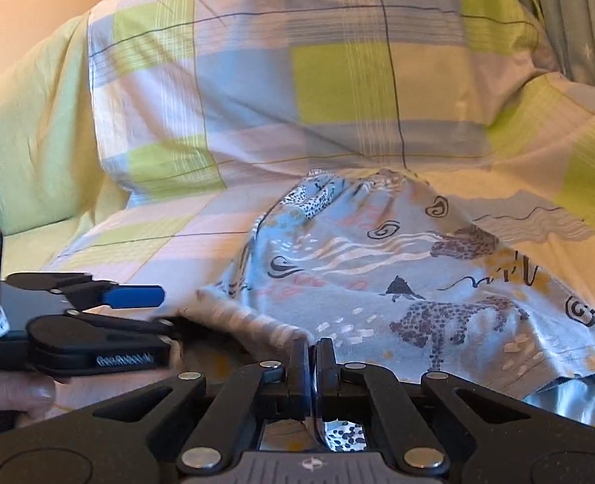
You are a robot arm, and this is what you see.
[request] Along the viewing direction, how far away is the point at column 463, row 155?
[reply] 23.9 inches.
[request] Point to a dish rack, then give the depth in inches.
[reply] This image doesn't seem to have a dish rack in it.
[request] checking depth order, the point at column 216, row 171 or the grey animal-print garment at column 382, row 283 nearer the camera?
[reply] The grey animal-print garment at column 382, row 283.
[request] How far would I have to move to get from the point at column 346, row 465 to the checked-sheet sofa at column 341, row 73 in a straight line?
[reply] 24.7 inches.
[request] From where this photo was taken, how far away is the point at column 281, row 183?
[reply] 24.5 inches.
